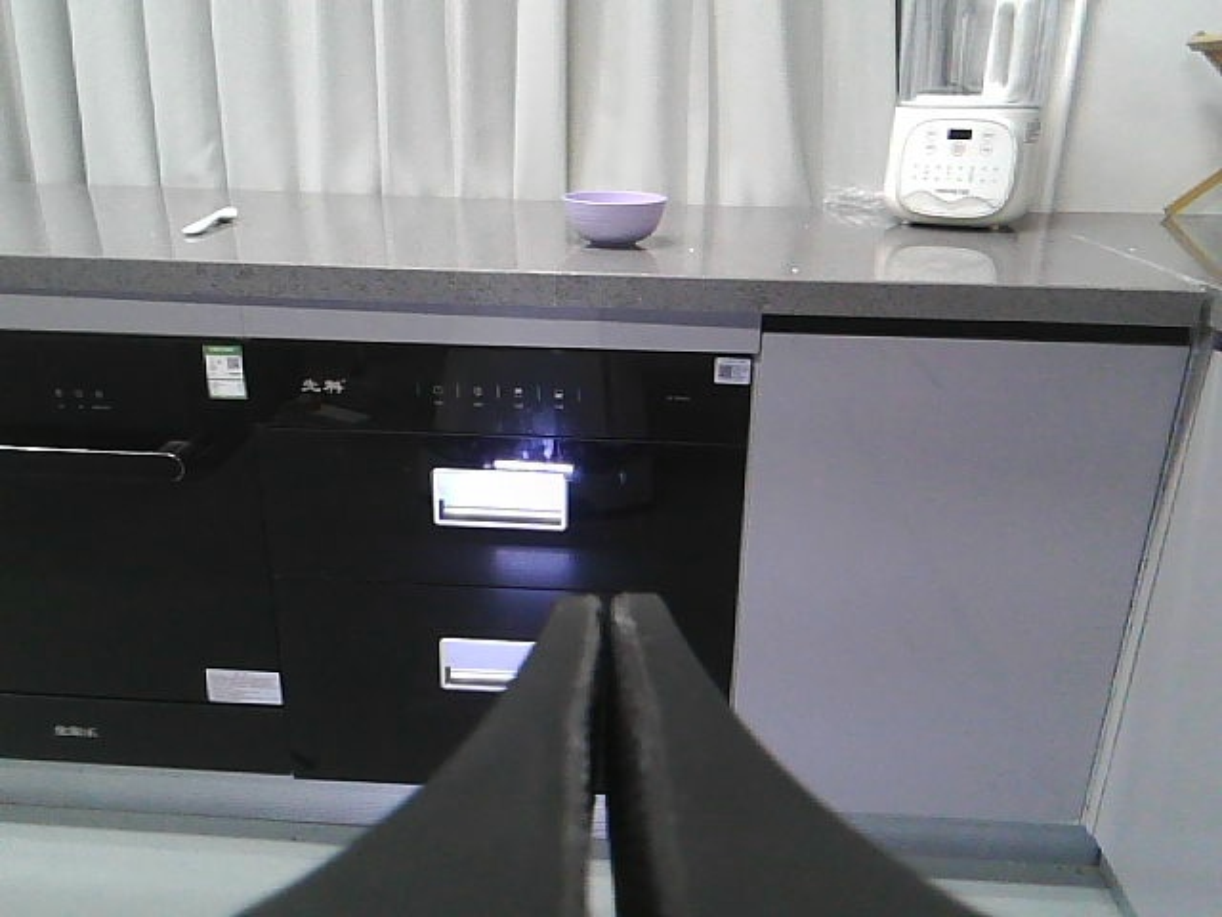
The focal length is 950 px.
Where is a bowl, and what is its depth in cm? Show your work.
Location: (608, 218)
Endpoints: (568, 219), (659, 219)
Span in pixels = 659 - 568 = 91 px
Actual span ~ 11.2 cm
Distance = focal length * actual span / span in pixels = 950 * 11.2 / 91 = 116.9 cm
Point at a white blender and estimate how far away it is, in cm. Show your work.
Location: (974, 56)
Endpoints: (899, 102), (1039, 117)
Span in pixels = sqrt((1039 - 899)**2 + (117 - 102)**2) = 141 px
Actual span ~ 18.6 cm
Distance = focal length * actual span / span in pixels = 950 * 18.6 / 141 = 125.3 cm
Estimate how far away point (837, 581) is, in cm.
114.5
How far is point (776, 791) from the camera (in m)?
0.076
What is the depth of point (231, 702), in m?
1.273
